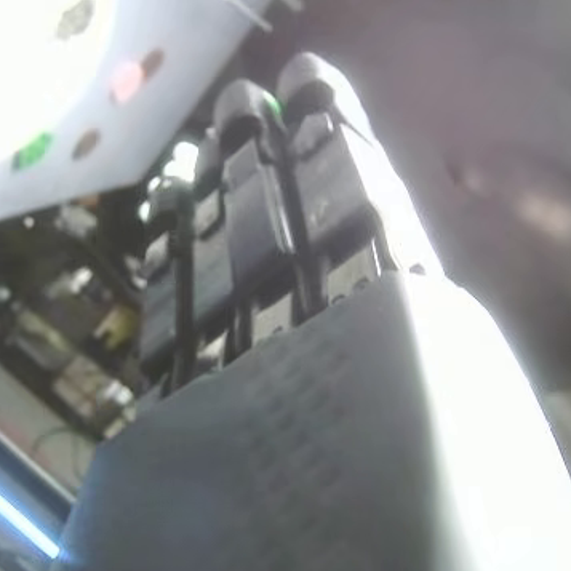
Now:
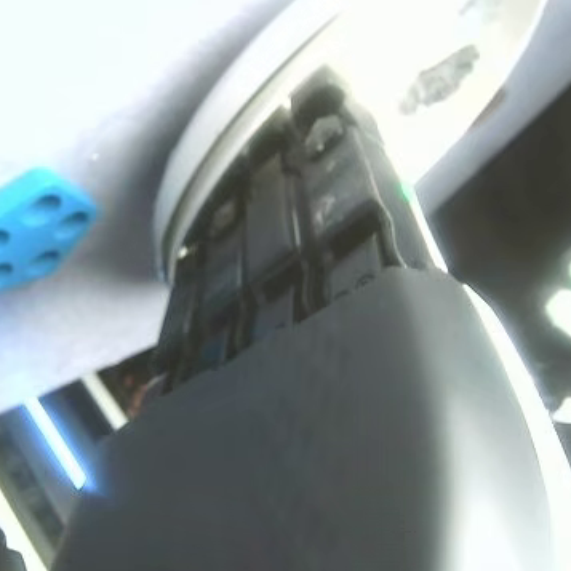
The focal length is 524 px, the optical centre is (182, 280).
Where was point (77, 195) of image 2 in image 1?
out of view
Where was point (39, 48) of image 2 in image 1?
out of view
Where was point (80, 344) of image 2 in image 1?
out of view
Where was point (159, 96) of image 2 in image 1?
out of view
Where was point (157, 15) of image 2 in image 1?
out of view
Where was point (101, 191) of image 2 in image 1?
out of view
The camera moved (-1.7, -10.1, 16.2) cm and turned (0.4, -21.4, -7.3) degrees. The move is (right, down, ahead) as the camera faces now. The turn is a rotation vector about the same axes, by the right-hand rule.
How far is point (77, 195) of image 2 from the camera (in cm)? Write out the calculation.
Same point in image 1: out of view, so can't triangulate
Depth ≈ 16.1 cm
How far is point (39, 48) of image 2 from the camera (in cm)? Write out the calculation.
Same point in image 1: out of view, so can't triangulate
Depth ≈ 12.1 cm
